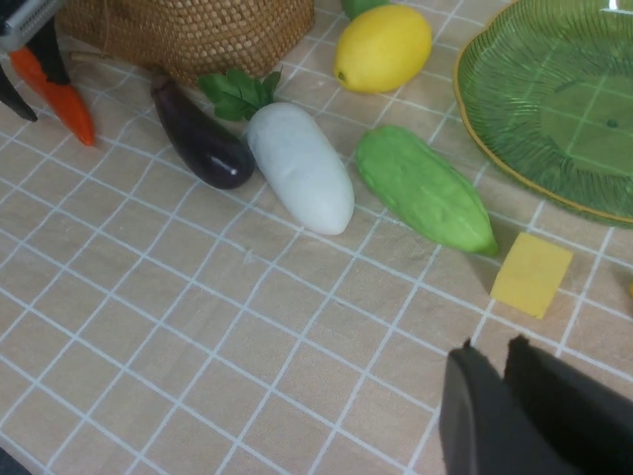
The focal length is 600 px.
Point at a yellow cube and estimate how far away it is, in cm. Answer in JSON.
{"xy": [535, 266], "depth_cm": 37.8}
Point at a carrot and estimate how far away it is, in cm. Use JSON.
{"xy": [60, 94], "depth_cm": 53.5}
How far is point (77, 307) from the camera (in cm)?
44.7
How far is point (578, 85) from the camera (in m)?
0.500
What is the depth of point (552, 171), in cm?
45.6
